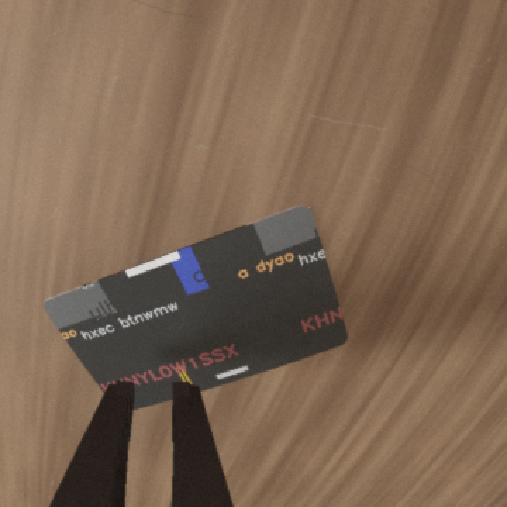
fingertip approach offset of the card @ (207,310) (inches): 0.5
left or right from the gripper to the card @ (207,310): right
fingers to the surface at (357,89) forward along the approach axis (inches): 0.6
lateral correction for the surface at (357,89): right
gripper-frame vertical shift to the card @ (207,310) (inches; use signs: + is up): +0.8
